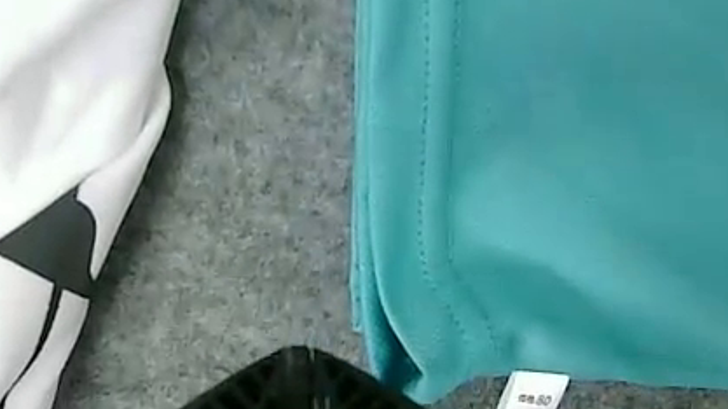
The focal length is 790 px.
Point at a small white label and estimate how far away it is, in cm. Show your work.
Location: (533, 399)
Edge pixels: (499, 397), (562, 401)
Size in pixels = √((562 − 499)² + (401 − 397)²) = 63 px
Physical size ≈ 1.6 cm
Depth = focal length × physical size / size in pixels = 790 × 1.6 / 63 = 20.1 cm
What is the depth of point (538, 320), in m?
0.182
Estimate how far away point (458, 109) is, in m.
0.172
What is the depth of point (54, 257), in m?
0.160
